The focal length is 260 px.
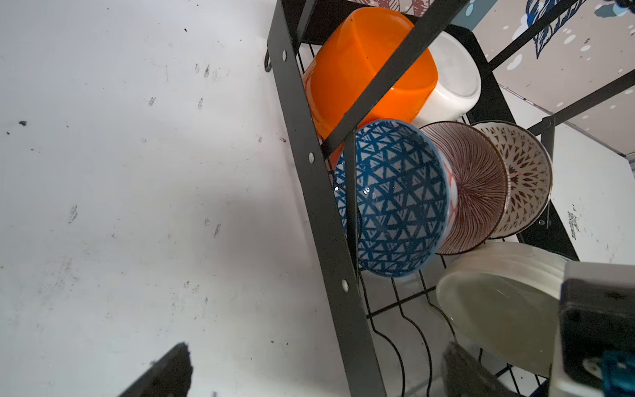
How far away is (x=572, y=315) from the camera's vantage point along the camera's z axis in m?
0.11

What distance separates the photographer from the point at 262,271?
22.5cm

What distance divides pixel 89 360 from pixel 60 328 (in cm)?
2.7

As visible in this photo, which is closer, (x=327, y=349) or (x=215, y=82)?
(x=327, y=349)

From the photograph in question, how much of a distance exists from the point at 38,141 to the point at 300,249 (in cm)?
21.6

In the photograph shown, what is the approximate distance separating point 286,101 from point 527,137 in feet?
0.74

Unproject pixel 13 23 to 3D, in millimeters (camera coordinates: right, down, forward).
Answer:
(-247, -132, 212)

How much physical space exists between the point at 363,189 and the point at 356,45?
107 mm

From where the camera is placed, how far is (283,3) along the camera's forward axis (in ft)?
0.79

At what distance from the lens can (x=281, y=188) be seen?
10.10 inches

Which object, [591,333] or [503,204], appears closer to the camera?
[591,333]

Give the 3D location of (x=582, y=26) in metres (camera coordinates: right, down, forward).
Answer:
(0.434, -0.263, 0.438)

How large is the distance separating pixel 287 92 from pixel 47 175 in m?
0.19

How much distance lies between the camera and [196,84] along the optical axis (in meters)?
0.26

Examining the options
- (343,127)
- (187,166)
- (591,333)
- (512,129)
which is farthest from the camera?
(512,129)

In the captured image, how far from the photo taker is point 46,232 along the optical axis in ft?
0.58

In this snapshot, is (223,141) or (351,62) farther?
(223,141)

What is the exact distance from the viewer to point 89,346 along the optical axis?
168 mm

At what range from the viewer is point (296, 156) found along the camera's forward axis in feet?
0.77

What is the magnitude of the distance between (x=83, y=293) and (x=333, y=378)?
7.76 inches

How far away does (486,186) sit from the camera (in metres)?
0.22

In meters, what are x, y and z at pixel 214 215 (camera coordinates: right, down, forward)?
(-0.089, 0.014, 0.225)

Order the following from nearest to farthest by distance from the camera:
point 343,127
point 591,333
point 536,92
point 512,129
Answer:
point 591,333 < point 343,127 < point 512,129 < point 536,92
